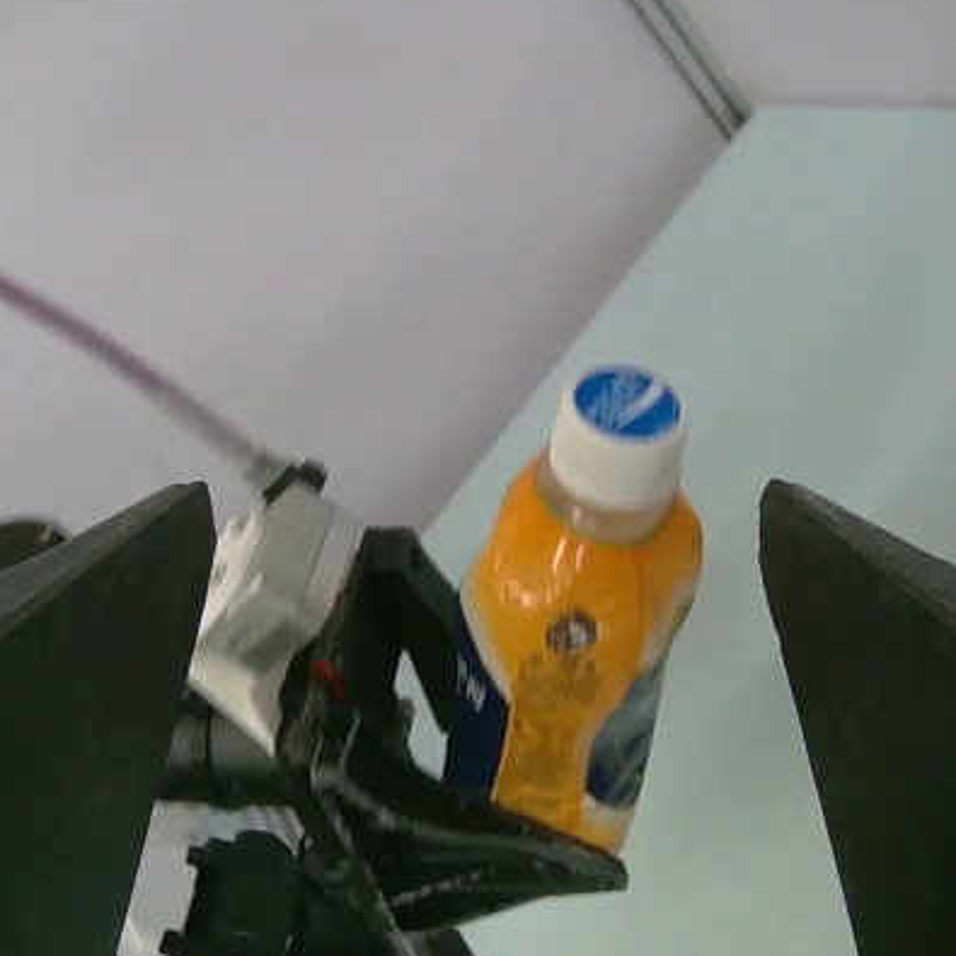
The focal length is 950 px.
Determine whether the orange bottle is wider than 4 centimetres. Yep.
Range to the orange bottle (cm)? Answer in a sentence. The orange bottle sits 22.7 centimetres from the camera.
